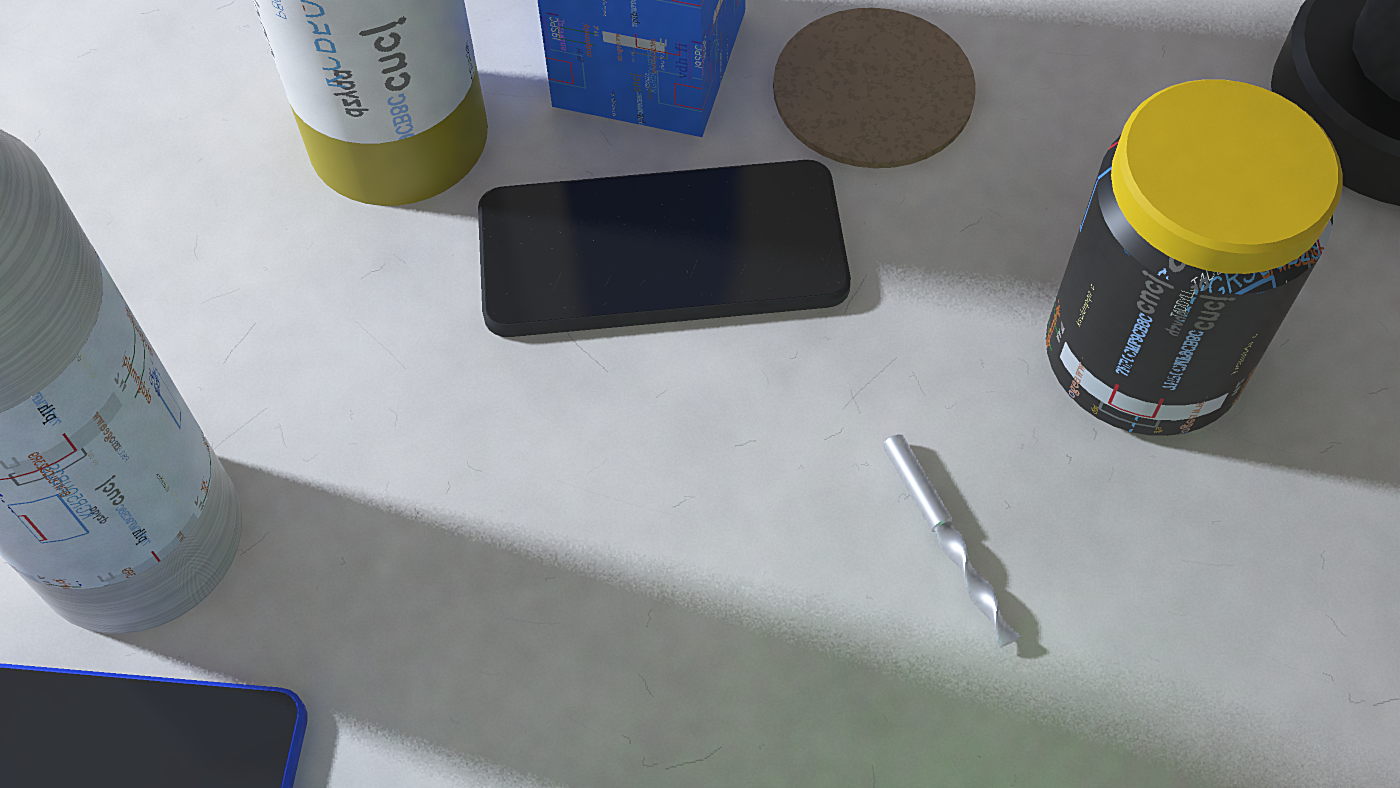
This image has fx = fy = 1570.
[INFO] the coaster near column 874, row 87 z distance from camera: 66.5 centimetres
[INFO] est. distance the phone near column 660, row 248 to the coaster near column 874, row 87: 12.4 centimetres
[INFO] the jar near column 1191, row 254 measured width: 7.4 centimetres
[INFO] the jar near column 1191, row 254 depth estimate: 48.9 centimetres
[INFO] the phone near column 660, row 248 estimated length: 14.3 centimetres
[INFO] the phone near column 660, row 248 camera depth: 61.9 centimetres
[INFO] the jar near column 1191, row 254 tip-to-tip length: 13.2 centimetres
